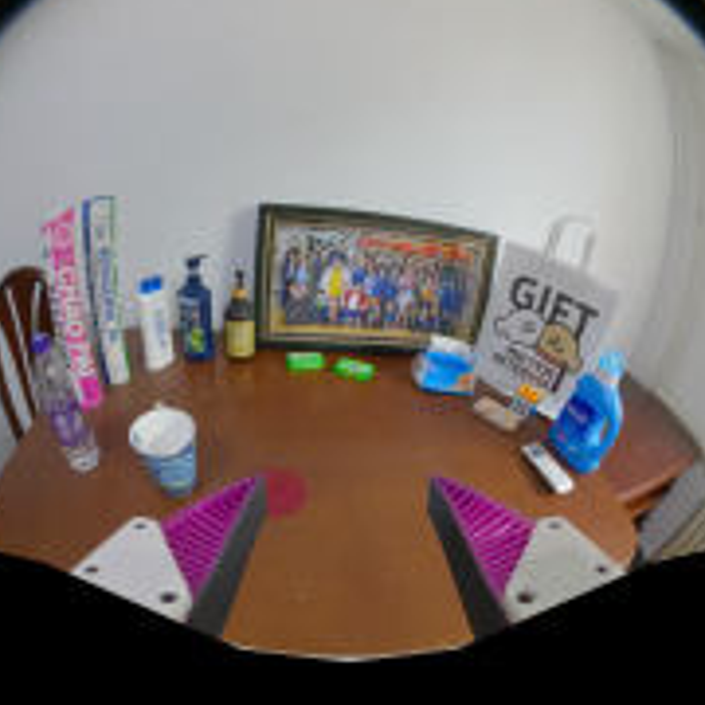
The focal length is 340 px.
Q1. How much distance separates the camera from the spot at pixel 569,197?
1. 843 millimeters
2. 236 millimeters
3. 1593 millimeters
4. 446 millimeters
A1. 1.

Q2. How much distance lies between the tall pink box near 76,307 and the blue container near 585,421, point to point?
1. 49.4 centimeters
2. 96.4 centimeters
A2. 2.

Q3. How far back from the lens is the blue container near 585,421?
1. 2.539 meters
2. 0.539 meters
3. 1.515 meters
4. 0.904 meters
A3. 2.

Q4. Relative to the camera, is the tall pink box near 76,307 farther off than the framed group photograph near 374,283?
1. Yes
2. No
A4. 2.

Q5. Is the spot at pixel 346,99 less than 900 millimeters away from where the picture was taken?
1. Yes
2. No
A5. 1.

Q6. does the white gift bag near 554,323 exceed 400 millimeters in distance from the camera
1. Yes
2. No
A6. 1.

